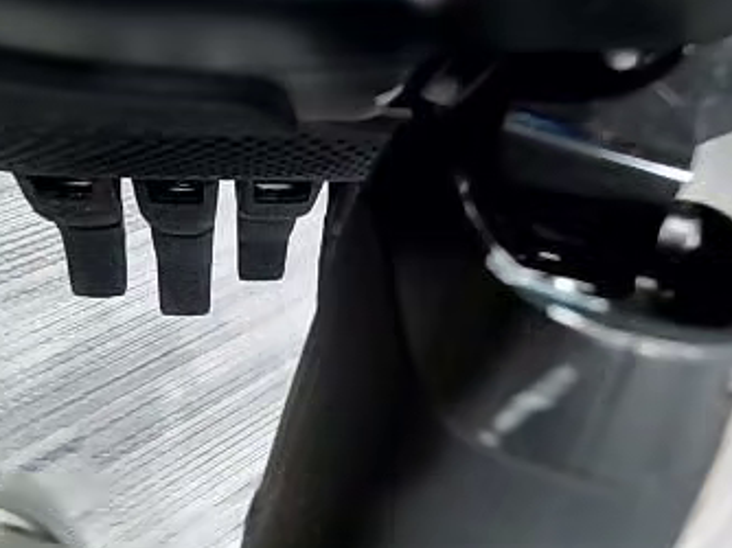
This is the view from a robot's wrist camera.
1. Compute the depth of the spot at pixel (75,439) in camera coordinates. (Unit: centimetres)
57.7
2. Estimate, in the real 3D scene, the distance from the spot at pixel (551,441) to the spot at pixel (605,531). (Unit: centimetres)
1.4
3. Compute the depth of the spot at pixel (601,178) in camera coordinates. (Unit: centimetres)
7.0
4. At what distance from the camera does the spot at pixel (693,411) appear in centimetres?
7.0
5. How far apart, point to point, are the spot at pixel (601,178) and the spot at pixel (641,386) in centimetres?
2.0
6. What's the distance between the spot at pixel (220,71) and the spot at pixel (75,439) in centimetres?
59.6
